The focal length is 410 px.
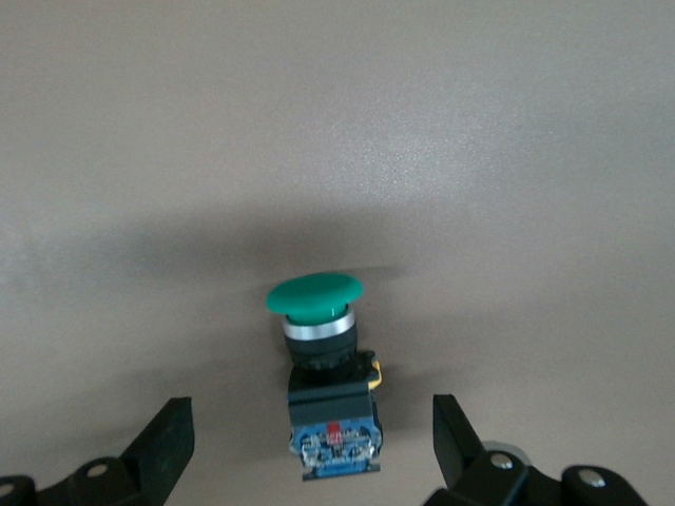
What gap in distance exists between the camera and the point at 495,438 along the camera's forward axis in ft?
0.631

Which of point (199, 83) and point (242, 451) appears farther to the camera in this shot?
point (242, 451)

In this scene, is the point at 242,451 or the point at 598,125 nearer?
the point at 598,125

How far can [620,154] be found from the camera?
175mm

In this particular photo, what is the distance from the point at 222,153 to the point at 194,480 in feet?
0.511

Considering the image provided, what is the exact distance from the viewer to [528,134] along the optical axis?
17.4cm

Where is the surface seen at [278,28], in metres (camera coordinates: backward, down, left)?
(-0.169, -0.094, 0.025)

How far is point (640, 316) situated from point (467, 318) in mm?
79

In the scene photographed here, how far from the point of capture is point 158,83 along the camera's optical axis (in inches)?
6.77

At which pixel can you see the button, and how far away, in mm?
[322,364], 167 mm

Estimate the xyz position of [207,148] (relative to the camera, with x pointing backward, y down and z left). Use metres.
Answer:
(-0.175, -0.046, 0.057)

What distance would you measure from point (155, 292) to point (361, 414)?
0.106m

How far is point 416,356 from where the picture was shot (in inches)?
7.40

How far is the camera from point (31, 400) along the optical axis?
7.52 inches

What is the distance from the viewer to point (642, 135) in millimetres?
173

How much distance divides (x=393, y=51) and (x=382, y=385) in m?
0.148

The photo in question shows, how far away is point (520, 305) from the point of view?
18.4 centimetres
